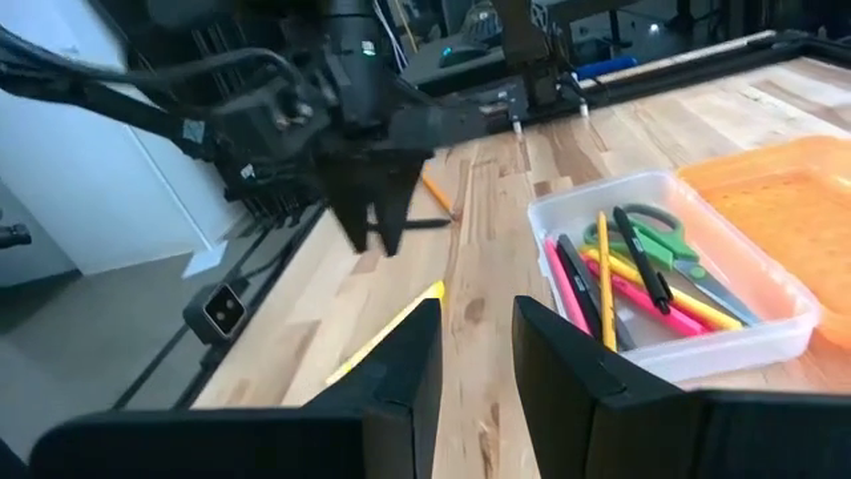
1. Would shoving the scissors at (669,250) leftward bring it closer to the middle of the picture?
Yes
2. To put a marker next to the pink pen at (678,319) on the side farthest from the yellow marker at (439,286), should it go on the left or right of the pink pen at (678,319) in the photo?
Right
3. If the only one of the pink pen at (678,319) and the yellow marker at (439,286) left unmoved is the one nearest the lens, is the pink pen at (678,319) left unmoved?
Yes
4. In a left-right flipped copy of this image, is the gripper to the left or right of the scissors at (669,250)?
Right
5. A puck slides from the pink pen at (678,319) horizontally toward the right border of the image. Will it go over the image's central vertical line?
No
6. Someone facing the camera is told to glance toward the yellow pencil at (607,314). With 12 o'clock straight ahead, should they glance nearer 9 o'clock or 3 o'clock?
9 o'clock
